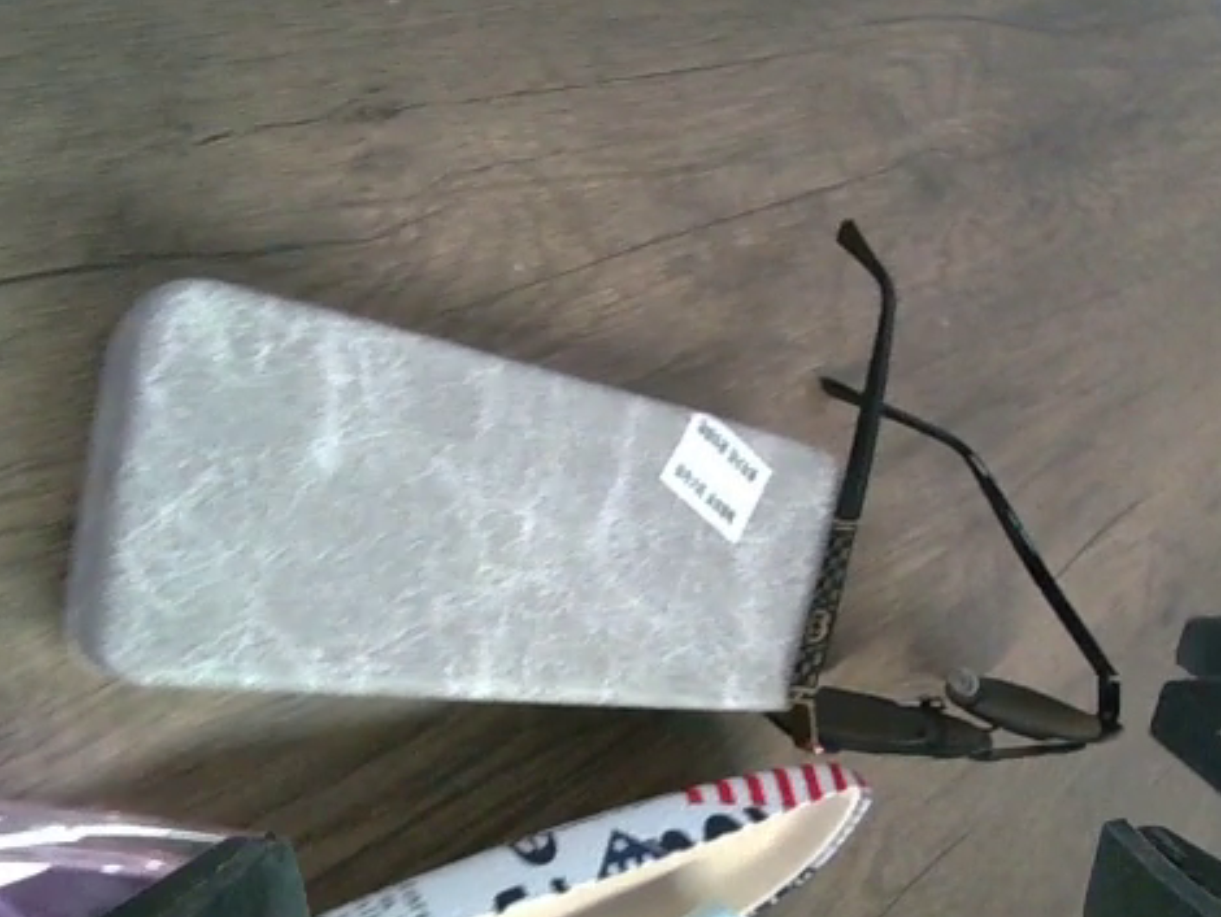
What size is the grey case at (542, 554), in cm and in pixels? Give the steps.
True size: about 15.3 cm
Endpoints: (90, 464), (806, 607)
Size in the image = sqrt((806 - 90)^2 + (607 - 464)^2) = 730 px
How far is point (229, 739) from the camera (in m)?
0.196
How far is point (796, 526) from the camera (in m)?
0.245
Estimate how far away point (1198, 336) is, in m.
0.458
